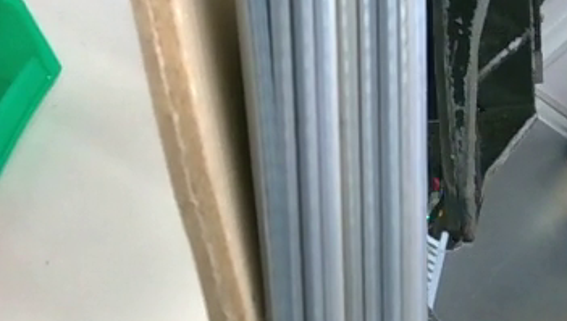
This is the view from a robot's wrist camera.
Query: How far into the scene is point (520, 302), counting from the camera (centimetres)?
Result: 69 cm
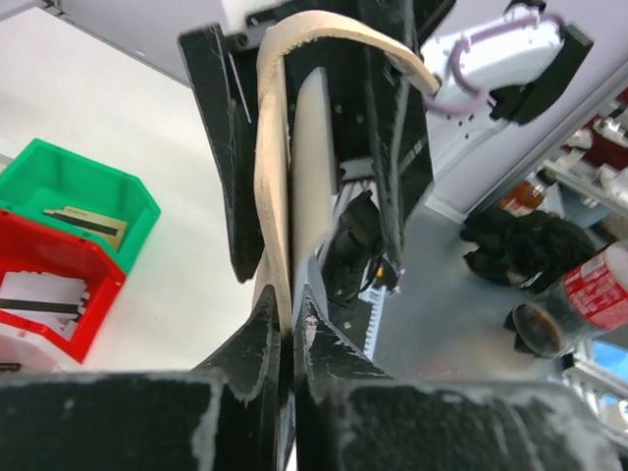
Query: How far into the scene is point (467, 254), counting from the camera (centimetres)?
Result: 87 cm
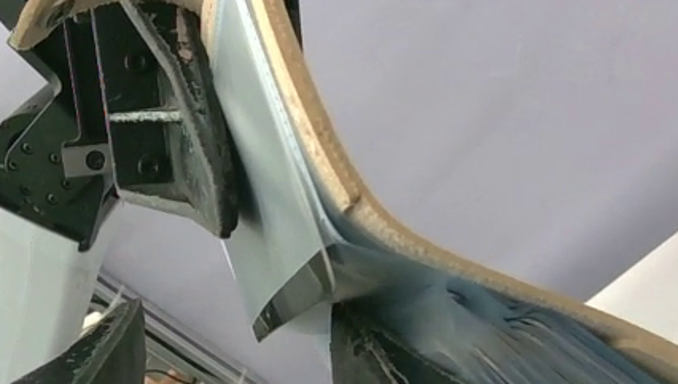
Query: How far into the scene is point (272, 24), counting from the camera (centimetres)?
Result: 10 cm
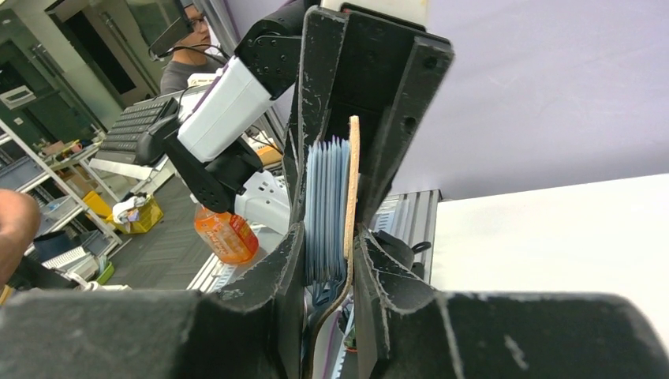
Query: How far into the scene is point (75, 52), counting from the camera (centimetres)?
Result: 409 cm
